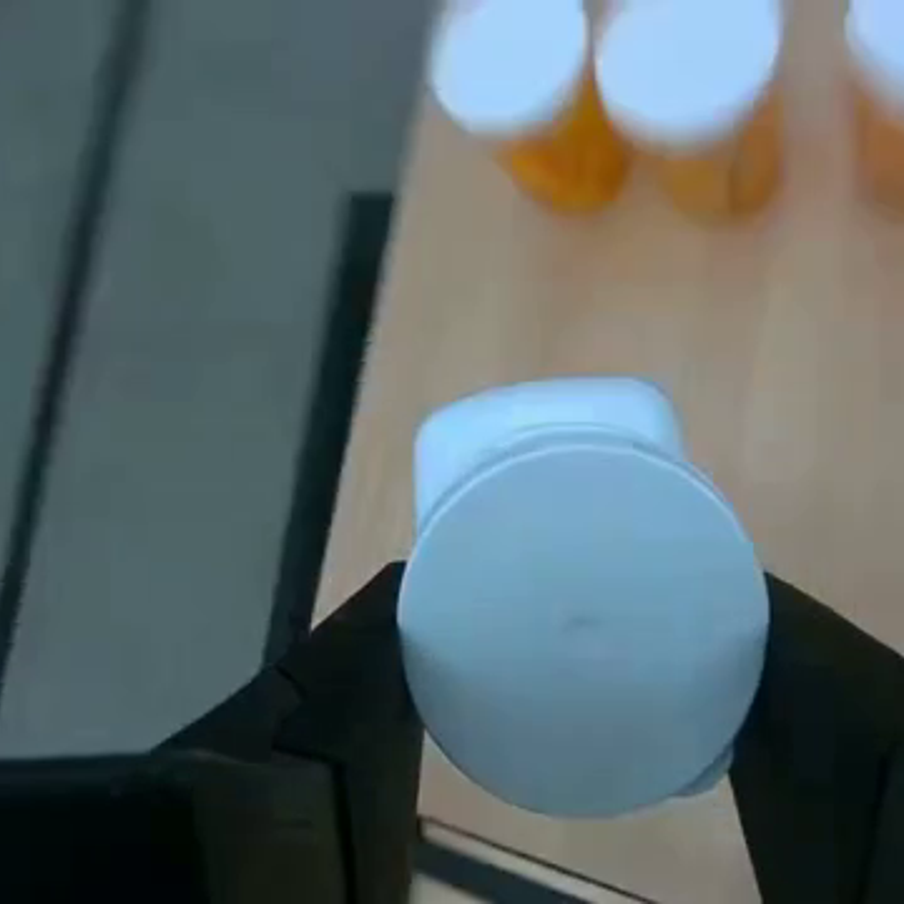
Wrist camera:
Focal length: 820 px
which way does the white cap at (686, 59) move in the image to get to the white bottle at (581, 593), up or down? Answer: down
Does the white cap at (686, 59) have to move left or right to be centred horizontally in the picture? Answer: left
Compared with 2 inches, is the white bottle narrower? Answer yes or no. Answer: yes
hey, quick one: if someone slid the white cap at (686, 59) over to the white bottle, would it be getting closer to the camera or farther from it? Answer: closer
